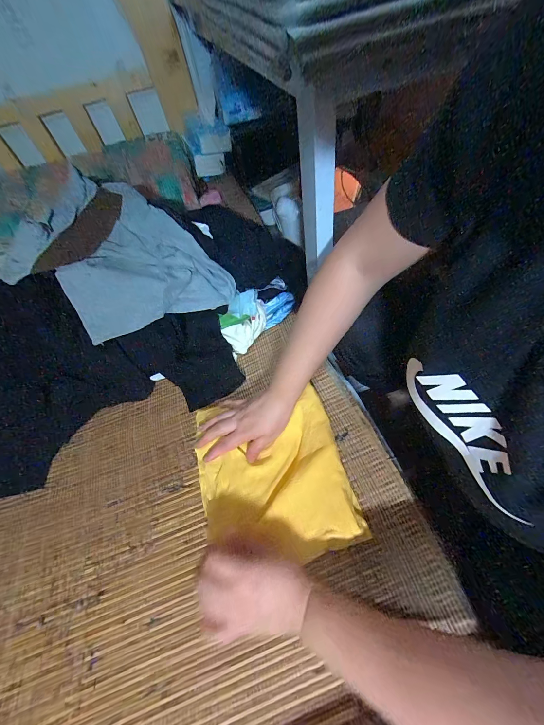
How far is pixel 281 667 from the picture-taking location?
31.3cm

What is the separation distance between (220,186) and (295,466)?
1008mm

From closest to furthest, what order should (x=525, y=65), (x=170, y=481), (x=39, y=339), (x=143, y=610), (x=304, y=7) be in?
1. (x=304, y=7)
2. (x=525, y=65)
3. (x=143, y=610)
4. (x=170, y=481)
5. (x=39, y=339)

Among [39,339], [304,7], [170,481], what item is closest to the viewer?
[304,7]

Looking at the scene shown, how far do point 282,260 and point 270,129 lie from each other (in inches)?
20.69

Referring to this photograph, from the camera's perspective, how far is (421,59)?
0.254m

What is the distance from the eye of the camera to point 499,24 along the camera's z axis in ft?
0.790

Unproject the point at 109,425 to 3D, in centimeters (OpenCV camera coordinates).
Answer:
(-29.5, 11.4, 51.9)

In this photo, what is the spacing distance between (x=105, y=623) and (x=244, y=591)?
21.3 centimetres

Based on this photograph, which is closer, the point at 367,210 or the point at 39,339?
the point at 367,210

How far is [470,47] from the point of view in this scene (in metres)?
0.251

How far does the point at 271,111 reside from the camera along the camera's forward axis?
0.867m

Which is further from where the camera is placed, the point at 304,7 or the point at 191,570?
the point at 191,570

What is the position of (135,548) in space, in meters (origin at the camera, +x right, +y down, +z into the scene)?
(-0.190, 0.259, 0.398)

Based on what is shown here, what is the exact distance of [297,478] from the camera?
15.12 inches

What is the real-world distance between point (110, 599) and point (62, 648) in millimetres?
62

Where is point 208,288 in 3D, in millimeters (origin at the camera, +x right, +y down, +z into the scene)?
(-107, -126, 486)

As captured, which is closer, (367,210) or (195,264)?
(367,210)

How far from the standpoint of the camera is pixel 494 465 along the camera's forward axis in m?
0.220

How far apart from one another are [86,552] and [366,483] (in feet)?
1.309

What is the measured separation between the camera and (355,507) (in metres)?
0.372

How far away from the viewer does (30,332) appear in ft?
1.657

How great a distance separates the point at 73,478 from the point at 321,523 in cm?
40.2
